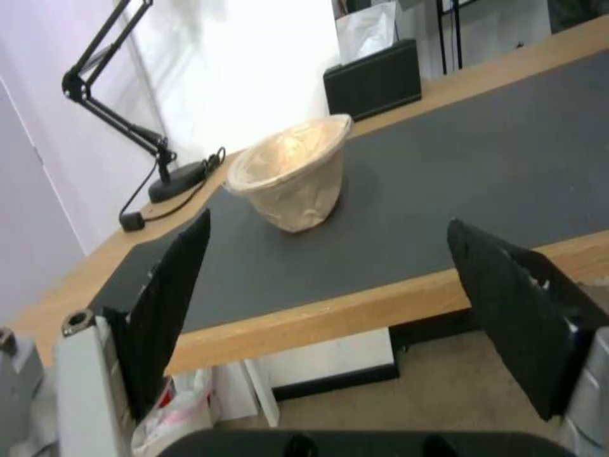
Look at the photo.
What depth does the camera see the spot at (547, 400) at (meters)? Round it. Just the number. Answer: 0.08
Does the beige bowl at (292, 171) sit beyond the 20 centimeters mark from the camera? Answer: Yes.
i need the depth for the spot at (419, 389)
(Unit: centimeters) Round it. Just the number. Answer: 109
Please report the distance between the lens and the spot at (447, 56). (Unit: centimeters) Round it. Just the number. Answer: 244
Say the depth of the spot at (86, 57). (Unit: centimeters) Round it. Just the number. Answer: 68
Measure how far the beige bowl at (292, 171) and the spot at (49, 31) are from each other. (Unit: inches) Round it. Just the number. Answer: 37
